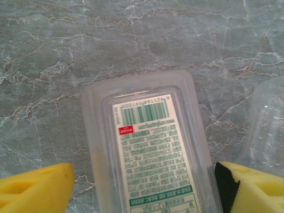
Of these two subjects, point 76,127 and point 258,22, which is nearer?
point 76,127

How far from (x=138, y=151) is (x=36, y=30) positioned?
12.2cm

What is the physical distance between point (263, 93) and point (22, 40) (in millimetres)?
197

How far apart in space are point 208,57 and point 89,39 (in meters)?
0.097

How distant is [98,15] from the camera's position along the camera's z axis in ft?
0.458

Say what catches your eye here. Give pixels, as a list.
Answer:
- clear bottle [150, 146]

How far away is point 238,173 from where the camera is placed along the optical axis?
7.4cm

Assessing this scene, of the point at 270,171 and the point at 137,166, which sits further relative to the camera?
the point at 270,171

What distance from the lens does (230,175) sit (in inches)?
3.01

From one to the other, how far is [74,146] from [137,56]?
0.083 meters

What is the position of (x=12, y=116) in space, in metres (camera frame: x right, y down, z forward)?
(-0.092, 0.007, 0.125)

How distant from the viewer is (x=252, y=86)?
14.3 cm

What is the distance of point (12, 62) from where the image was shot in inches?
5.11

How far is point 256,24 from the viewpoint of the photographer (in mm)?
150

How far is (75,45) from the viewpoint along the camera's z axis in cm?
13.5

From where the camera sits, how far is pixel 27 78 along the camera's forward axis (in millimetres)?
129

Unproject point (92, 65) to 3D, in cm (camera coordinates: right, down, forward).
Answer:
(-3.7, -3.2, 13.4)

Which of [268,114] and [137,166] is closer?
[137,166]
